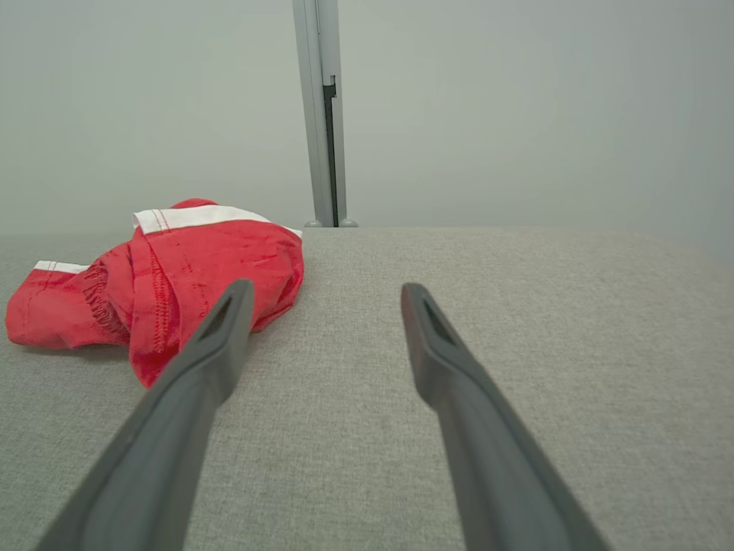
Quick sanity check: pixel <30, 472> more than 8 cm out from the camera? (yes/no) Yes.
